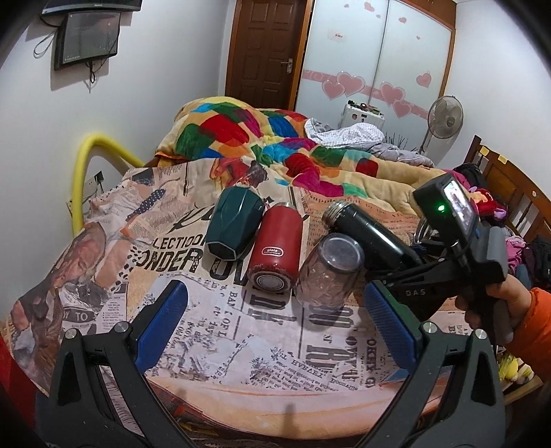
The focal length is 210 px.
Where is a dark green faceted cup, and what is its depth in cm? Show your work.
Position in the image: (234, 226)
Edges: (220, 259), (248, 187)
Apparent size = sqrt((248 - 220)^2 + (259 - 187)^2) = 77 px
Physical size ≈ 10.5 cm
Depth = focal length * physical size / apparent size = 210 * 10.5 / 77 = 28.6 cm
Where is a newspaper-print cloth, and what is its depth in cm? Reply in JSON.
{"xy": [269, 338], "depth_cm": 21.2}
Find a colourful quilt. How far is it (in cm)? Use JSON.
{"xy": [276, 145], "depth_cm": 81.2}
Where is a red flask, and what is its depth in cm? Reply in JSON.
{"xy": [277, 246], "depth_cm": 23.8}
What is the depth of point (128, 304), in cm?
23.6
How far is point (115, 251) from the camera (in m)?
0.311
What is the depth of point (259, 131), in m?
0.794
